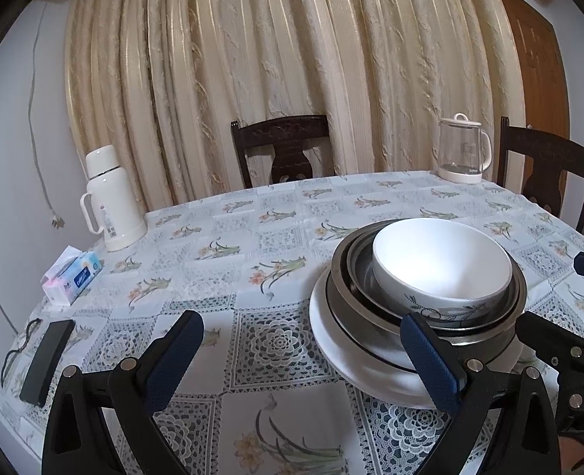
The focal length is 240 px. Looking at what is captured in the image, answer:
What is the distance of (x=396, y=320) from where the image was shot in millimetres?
124

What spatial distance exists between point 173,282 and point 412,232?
31.8 cm

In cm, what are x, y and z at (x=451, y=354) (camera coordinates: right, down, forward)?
(5.8, 4.2, 6.7)

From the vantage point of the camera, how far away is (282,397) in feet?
0.52

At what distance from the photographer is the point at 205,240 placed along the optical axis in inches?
17.38

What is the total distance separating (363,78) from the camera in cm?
66.9

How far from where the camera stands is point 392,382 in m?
0.12

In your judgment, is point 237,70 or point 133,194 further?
point 237,70

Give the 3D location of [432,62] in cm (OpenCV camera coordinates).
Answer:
(53.7, -69.2, 63.9)

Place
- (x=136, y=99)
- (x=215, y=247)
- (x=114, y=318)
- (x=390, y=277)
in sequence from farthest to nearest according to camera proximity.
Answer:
1. (x=136, y=99)
2. (x=215, y=247)
3. (x=114, y=318)
4. (x=390, y=277)

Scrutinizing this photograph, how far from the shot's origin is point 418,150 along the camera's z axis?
89.7 centimetres

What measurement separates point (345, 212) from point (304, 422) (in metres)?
0.39

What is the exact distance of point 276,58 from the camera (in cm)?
73.3

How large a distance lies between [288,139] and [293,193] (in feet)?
1.20

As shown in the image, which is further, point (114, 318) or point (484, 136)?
point (484, 136)

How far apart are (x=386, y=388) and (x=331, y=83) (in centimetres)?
84.9

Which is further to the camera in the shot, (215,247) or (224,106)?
(224,106)

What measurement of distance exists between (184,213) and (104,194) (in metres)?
0.24

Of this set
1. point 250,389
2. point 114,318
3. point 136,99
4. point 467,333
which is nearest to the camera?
point 467,333

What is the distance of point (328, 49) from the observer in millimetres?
638

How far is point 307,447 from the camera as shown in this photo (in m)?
0.12

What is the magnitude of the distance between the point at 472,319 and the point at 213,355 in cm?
21.6

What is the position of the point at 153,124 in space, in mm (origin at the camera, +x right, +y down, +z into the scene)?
(-540, -439, 755)
